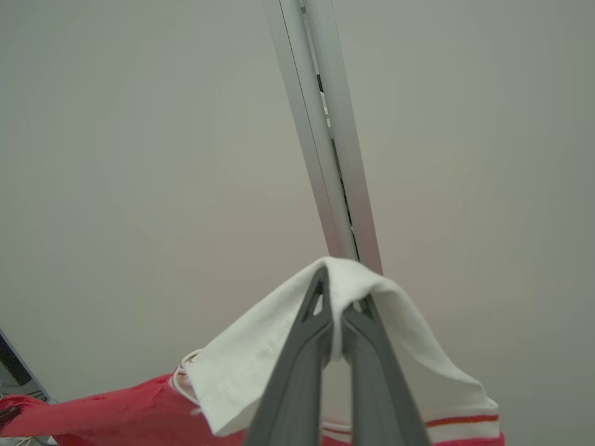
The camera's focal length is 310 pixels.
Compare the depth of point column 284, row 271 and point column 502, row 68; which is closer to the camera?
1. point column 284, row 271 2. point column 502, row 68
2
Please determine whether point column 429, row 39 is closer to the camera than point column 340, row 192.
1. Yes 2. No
1
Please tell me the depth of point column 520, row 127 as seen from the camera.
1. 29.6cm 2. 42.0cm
1
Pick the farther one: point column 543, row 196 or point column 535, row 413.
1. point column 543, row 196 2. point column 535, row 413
2
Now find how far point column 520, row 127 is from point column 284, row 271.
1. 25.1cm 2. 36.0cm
2
